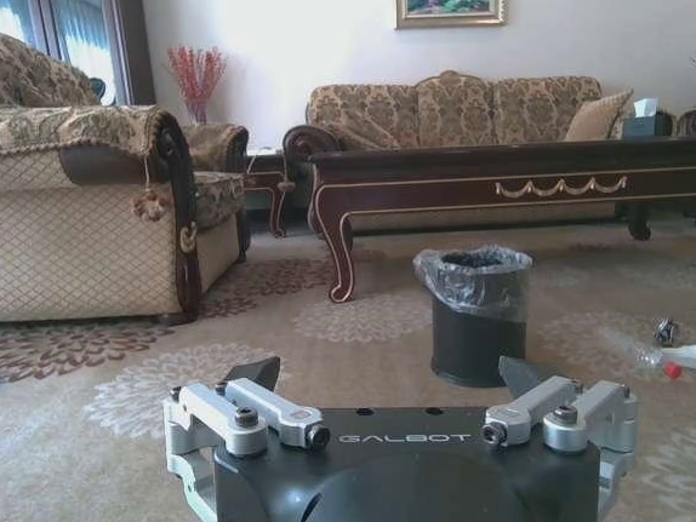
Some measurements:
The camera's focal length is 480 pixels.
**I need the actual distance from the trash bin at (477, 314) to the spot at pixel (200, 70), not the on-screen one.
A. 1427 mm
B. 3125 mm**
B. 3125 mm

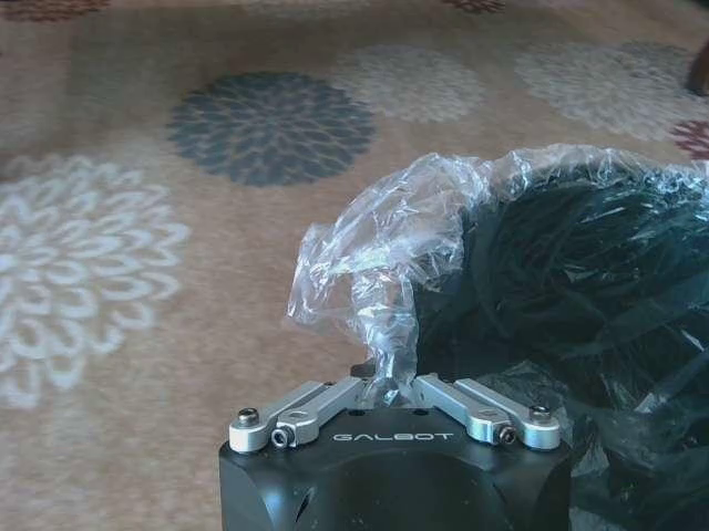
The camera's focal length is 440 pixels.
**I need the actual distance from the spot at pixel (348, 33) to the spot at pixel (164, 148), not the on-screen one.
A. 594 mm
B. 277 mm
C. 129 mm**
A. 594 mm

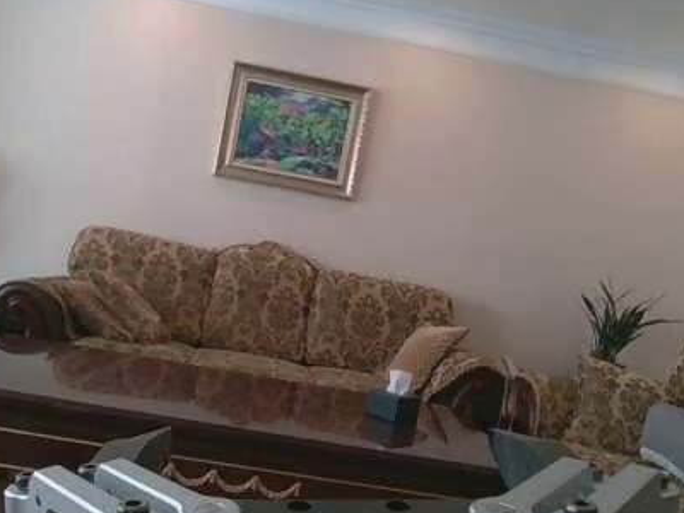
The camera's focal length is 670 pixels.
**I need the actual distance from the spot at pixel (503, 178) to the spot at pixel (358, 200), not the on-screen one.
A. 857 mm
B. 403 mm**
A. 857 mm

